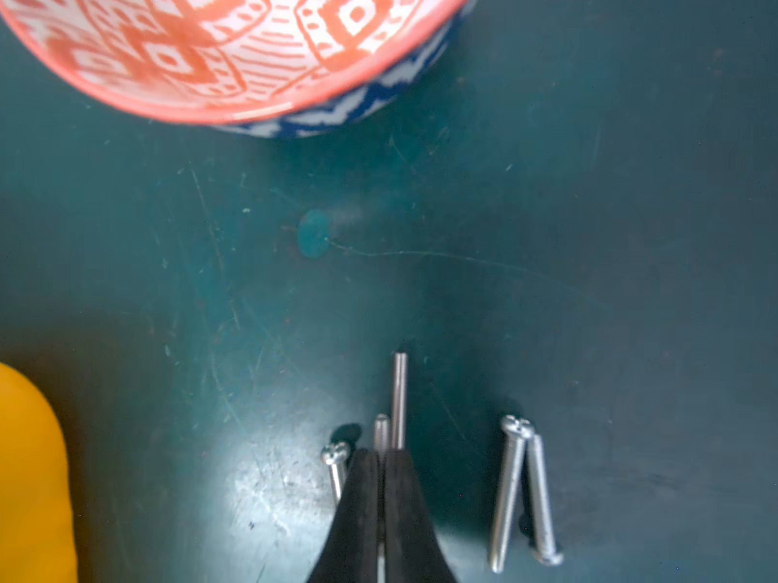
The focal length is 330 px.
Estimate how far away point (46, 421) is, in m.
0.113
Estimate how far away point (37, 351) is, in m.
0.126
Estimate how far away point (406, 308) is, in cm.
10.8
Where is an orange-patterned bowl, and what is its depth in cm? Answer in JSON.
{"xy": [262, 67], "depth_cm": 9.8}
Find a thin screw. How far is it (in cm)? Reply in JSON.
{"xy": [518, 428], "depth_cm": 9.8}
